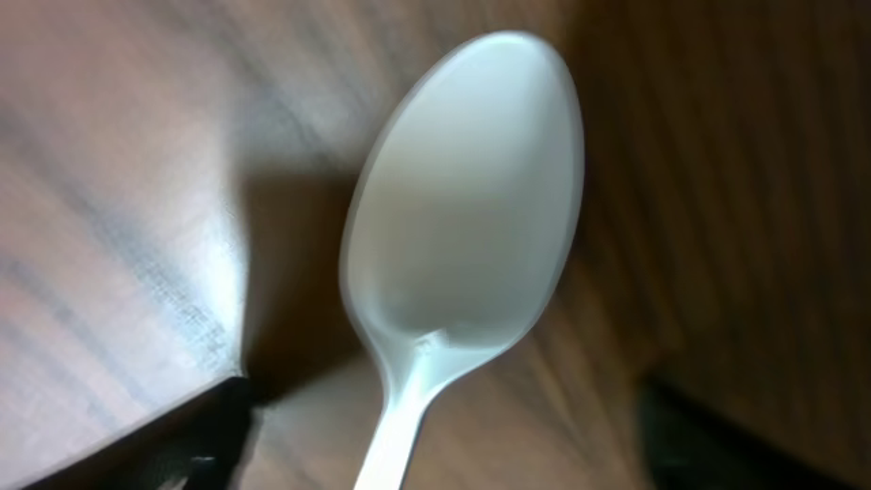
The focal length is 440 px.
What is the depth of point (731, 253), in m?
0.080
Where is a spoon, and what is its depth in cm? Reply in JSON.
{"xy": [467, 204], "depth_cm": 7.7}
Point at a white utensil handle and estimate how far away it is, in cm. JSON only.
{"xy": [391, 447], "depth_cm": 10.3}
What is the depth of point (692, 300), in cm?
8.5
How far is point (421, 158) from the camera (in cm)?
7.4
